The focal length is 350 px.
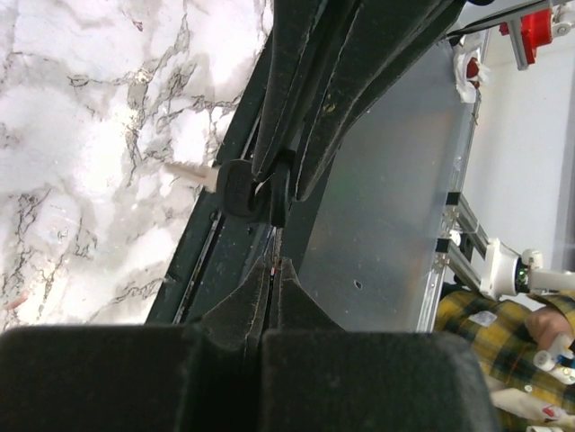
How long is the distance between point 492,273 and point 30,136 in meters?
0.950

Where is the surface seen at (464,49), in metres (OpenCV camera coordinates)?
(0.374, -0.367, 0.748)

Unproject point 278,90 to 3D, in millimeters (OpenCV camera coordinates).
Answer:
(-3, -32, 86)

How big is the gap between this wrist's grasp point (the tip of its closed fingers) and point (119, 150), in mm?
188

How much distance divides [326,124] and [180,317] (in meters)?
0.276

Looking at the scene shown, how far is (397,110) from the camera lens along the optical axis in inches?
23.00

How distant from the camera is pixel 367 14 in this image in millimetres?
69

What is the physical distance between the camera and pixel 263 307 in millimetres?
92

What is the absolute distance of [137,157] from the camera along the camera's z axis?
0.280m

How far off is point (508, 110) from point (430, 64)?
6.352ft

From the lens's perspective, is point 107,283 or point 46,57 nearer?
point 46,57

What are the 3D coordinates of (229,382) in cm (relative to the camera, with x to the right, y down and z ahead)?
(-0.9, 2.4, 5.1)

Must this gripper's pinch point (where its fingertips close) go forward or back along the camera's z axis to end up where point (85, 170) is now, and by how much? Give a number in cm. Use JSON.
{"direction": "forward", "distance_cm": 10.4}

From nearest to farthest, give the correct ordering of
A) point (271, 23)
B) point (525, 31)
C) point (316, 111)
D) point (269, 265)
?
1. point (316, 111)
2. point (269, 265)
3. point (271, 23)
4. point (525, 31)

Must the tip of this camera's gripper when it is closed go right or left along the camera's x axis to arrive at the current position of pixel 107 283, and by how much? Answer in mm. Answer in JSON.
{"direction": "left", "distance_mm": 134}

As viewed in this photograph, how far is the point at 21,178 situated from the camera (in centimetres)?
22.6

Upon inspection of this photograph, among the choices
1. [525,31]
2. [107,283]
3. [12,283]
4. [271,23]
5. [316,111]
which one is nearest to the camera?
[316,111]

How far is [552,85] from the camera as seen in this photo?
2.117 meters

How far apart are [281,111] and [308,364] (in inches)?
2.80

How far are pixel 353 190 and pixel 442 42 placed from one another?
0.438 metres

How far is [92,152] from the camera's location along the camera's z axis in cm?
25.6

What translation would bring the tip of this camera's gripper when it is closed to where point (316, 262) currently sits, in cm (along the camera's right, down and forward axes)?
(4.0, 3.4, 29.8)

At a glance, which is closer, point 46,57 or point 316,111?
point 316,111

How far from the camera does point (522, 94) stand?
2.187 meters

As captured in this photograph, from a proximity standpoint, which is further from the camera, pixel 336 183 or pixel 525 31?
pixel 525 31

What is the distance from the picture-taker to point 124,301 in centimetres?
27.8

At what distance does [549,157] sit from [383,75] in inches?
95.63
